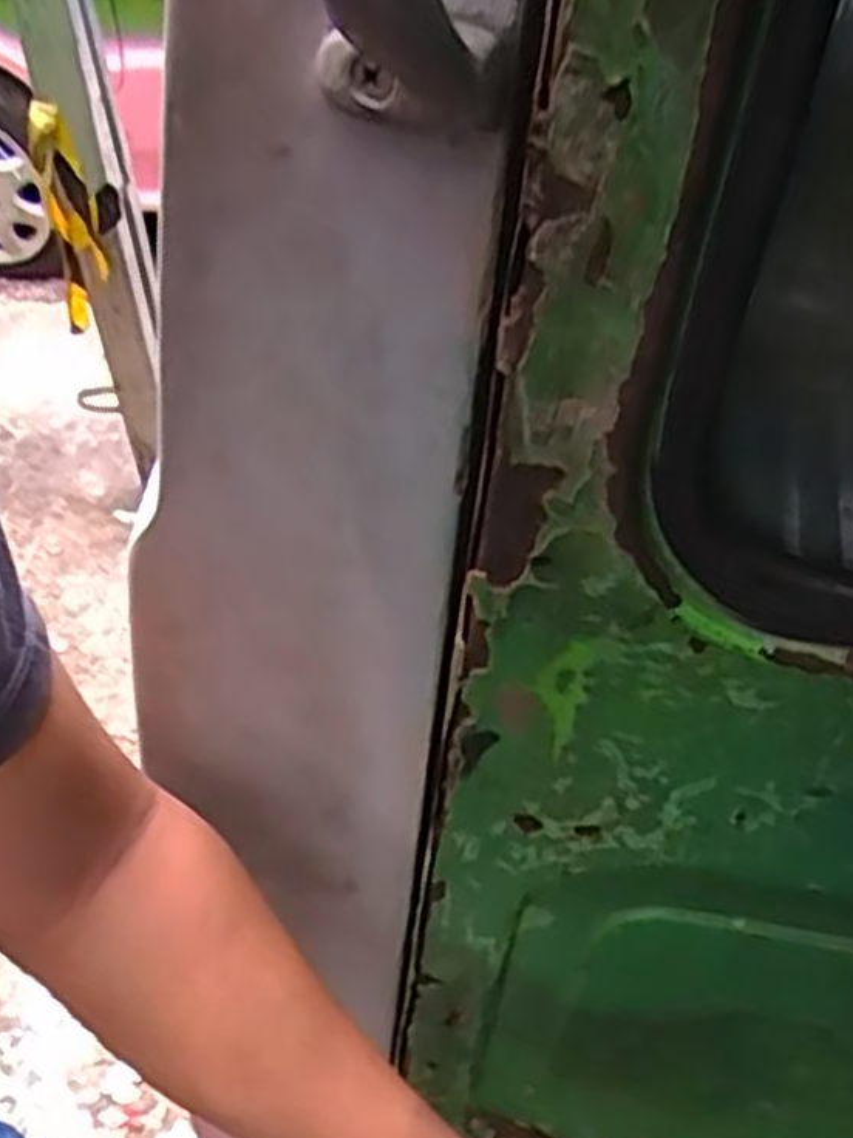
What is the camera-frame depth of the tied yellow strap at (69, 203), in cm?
157.7
